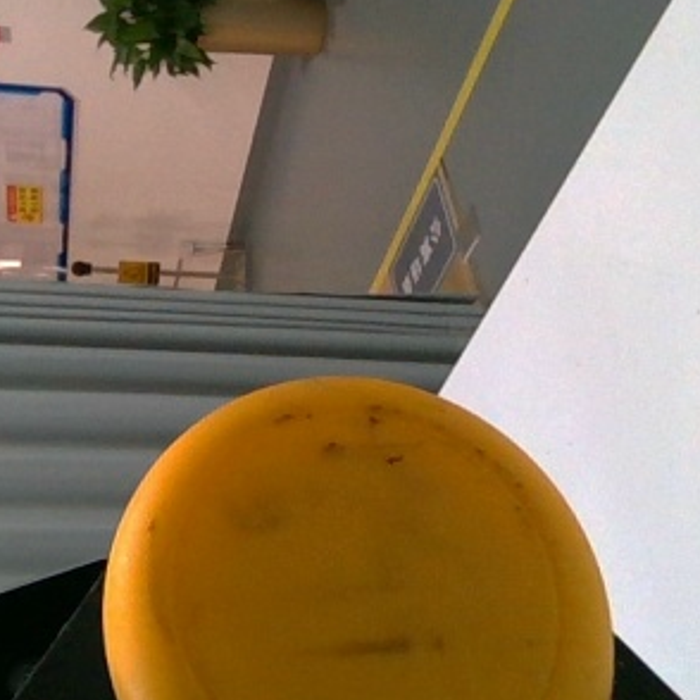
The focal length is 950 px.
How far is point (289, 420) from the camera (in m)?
0.074
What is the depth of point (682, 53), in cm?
47.4
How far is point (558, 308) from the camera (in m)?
0.589
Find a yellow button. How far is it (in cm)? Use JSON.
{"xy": [360, 622], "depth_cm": 6.6}
